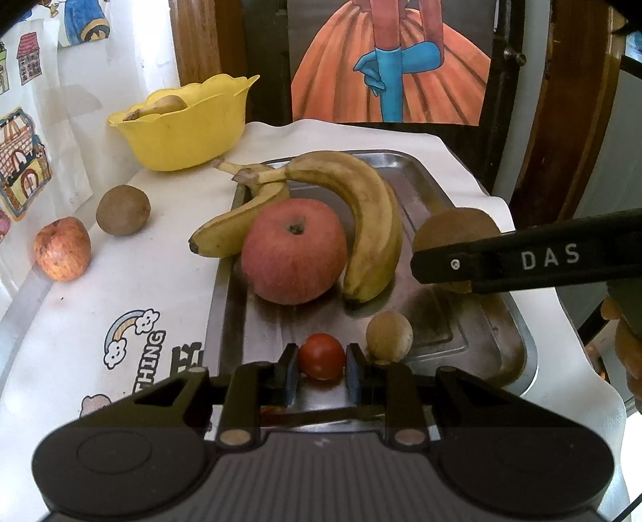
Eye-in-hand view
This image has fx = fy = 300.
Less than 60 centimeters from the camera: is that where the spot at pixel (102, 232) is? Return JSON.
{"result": true}

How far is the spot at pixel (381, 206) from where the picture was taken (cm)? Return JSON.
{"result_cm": 20.8}

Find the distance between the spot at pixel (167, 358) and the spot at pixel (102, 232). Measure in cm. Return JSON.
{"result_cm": 21.4}

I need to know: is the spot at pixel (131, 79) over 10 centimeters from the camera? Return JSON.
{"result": true}

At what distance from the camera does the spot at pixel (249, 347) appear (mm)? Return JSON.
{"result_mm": 180}

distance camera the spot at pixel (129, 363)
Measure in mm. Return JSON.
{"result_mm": 168}

